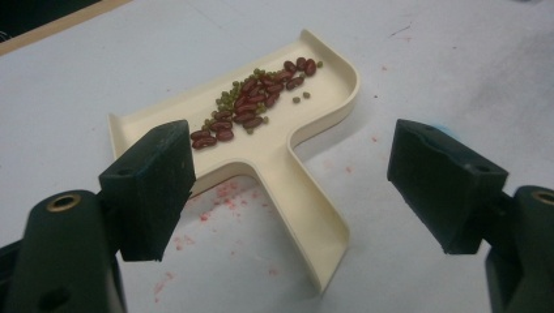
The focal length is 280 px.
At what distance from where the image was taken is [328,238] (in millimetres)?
151

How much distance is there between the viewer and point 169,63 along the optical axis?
0.267 metres

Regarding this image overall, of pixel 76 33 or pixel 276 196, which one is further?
pixel 76 33

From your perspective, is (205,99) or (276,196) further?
(205,99)

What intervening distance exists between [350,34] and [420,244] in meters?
0.189

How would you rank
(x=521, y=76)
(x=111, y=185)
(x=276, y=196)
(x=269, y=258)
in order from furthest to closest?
1. (x=521, y=76)
2. (x=276, y=196)
3. (x=269, y=258)
4. (x=111, y=185)

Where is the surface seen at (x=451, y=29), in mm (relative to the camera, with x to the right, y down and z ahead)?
(149, -107, 237)

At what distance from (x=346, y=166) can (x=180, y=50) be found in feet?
0.667

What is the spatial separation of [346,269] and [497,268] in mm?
82

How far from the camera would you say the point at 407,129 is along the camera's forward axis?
0.096m

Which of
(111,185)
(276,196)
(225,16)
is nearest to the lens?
(111,185)

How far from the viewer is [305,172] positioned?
0.169 meters

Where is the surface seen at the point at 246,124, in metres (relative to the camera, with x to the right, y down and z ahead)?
(-0.021, -0.022, 0.200)

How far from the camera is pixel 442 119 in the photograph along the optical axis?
186 mm

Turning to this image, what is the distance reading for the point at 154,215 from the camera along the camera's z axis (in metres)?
0.077

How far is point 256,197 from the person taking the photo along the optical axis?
0.172 metres

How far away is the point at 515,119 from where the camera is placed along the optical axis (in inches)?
6.99

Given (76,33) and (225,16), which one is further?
(76,33)

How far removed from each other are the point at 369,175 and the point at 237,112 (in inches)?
4.04

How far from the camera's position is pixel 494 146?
169 mm

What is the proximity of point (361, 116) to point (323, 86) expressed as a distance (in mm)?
41

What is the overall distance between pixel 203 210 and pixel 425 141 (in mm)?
129

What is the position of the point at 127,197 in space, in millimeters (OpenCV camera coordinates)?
(-37, 10, 71)
